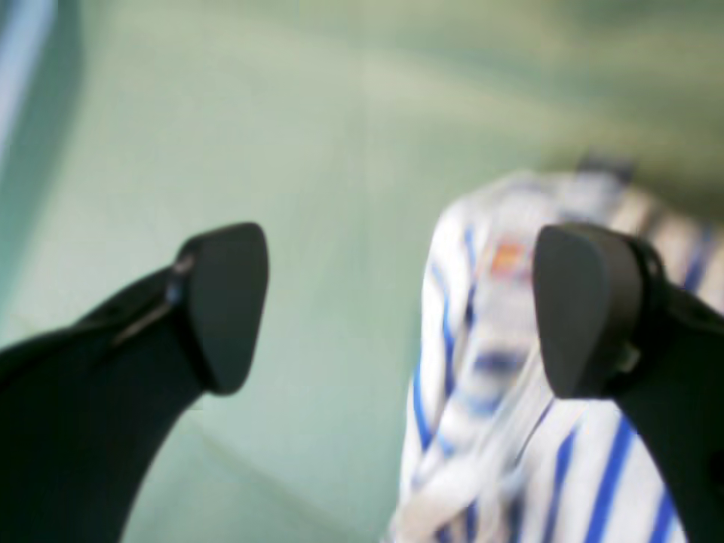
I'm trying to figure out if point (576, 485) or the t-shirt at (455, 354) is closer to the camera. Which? point (576, 485)
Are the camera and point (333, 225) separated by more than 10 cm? Yes
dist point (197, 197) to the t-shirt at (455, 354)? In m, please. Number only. 0.185
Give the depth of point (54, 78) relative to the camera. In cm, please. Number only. 32.7
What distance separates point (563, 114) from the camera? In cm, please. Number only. 17.9
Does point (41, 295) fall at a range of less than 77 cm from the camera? Yes
